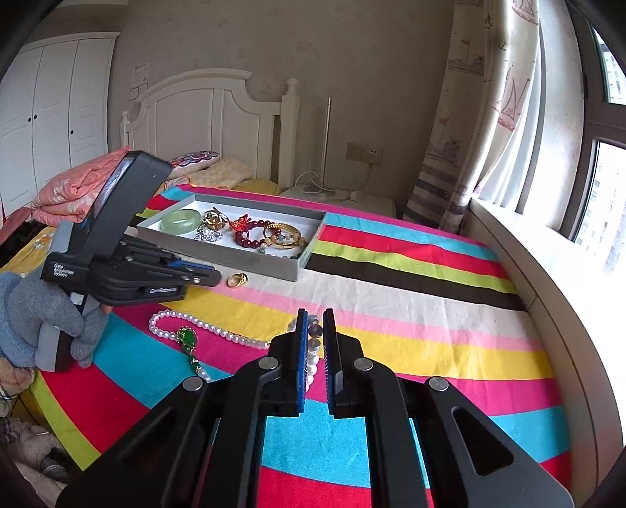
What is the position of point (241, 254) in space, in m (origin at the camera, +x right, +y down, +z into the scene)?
(-0.090, -0.006, 0.288)

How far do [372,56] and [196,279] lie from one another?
122.3cm

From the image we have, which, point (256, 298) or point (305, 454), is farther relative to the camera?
point (256, 298)

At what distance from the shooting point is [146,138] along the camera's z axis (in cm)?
130.0

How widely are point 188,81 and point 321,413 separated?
1.682m

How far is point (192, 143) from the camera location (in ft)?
4.058

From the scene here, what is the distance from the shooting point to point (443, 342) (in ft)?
0.733

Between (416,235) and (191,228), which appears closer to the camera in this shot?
(191,228)

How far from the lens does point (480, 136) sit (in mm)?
440

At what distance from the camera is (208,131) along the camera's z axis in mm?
1177

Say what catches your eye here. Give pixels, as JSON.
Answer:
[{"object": "pearl necklace", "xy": [219, 332]}]

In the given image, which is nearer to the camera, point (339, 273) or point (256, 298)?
point (256, 298)

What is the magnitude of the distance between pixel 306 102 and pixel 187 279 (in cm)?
116.1

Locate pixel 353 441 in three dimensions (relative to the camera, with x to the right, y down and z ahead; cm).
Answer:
(2.8, 13.3, 13.7)

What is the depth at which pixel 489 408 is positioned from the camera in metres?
0.147

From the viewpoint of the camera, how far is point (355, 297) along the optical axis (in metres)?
0.279

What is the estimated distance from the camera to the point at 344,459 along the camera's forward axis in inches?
4.88

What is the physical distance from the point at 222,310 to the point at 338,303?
5.10 inches
